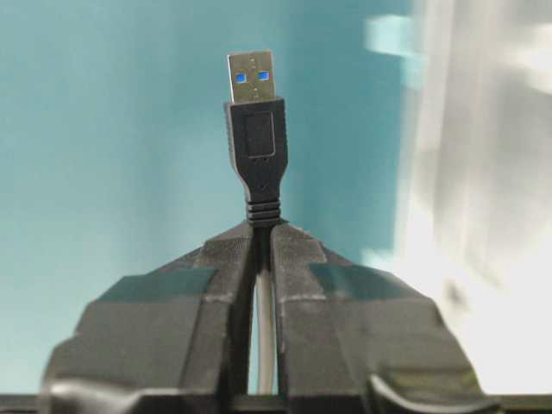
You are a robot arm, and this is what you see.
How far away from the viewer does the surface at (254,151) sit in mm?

152

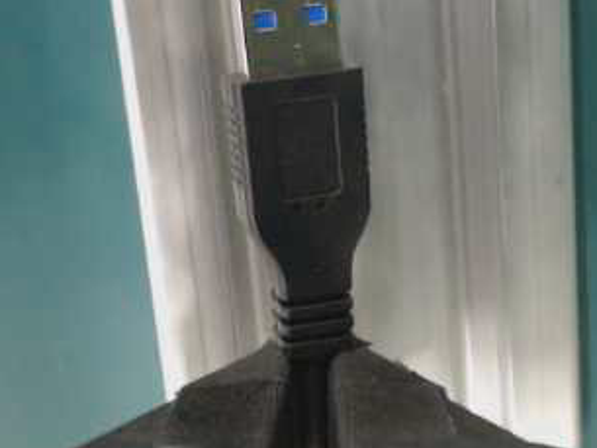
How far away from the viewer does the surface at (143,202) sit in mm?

183

